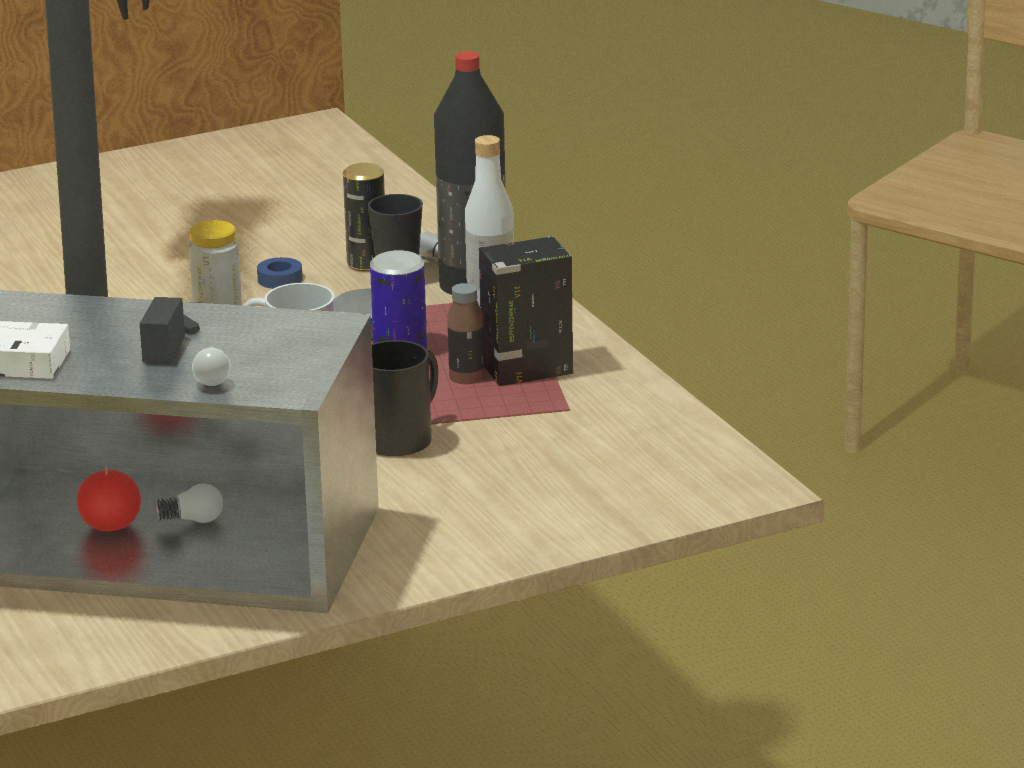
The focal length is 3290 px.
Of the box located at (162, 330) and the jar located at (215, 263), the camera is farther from the jar.
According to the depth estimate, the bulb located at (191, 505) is 361 cm from the camera.
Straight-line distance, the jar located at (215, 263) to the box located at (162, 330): 56 cm.
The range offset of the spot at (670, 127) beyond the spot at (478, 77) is 293 cm.
